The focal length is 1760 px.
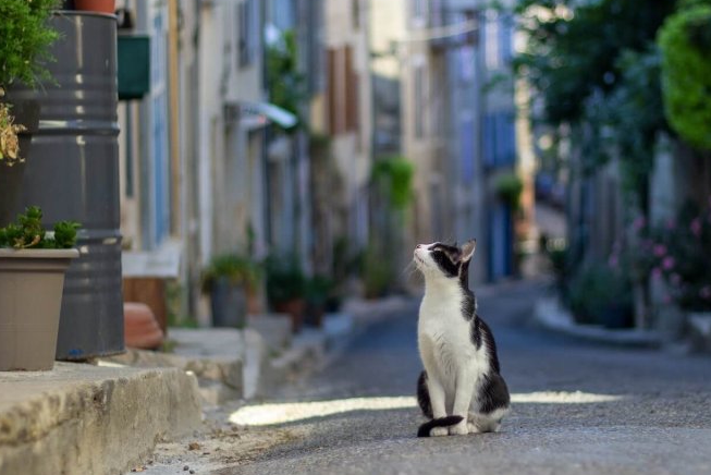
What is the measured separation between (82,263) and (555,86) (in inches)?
655

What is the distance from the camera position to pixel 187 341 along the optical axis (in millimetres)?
11930

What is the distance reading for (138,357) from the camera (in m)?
9.56

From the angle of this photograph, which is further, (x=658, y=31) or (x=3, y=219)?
(x=658, y=31)

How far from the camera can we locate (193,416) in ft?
28.1

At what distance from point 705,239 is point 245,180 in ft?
21.8

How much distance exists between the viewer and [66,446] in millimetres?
5686

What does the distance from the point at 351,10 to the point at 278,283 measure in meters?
13.9

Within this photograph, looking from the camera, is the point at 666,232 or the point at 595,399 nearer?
the point at 595,399

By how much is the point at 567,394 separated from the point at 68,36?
379cm

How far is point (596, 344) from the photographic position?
78.4 ft

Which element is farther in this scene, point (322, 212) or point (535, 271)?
point (535, 271)

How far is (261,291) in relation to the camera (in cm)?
2251

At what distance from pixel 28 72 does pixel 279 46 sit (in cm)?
2038

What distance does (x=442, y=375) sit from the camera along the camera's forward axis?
21.5 ft

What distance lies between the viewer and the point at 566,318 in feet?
99.1

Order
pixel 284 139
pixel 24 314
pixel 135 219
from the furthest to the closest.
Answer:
pixel 284 139, pixel 135 219, pixel 24 314

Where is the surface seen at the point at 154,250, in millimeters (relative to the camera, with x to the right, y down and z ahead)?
(-1647, 102, 14523)

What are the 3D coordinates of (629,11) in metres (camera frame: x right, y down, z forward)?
(3.54, -2.92, 22.63)

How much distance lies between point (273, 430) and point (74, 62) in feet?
6.60

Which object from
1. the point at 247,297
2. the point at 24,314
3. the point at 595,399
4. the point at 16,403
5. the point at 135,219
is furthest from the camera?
the point at 247,297

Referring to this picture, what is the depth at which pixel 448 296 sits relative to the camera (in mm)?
6487

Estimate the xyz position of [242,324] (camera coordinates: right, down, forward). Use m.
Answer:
(-1.16, 0.89, 18.18)
